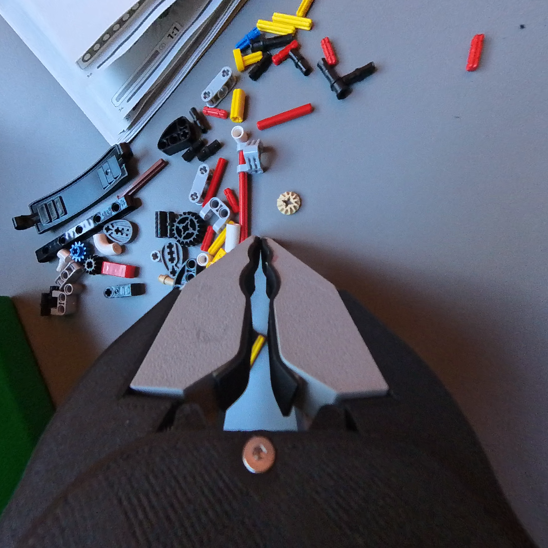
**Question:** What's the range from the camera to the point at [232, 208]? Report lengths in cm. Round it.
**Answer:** 16 centimeters.

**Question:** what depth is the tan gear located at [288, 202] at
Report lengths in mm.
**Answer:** 150 millimeters.

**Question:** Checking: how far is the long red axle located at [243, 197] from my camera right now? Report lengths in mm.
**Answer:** 152 millimeters.

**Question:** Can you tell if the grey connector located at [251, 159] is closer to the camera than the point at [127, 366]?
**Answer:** No.

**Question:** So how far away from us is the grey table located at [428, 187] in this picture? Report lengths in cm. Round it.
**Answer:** 14 centimeters.

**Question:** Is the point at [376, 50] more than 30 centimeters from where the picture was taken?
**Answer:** No.

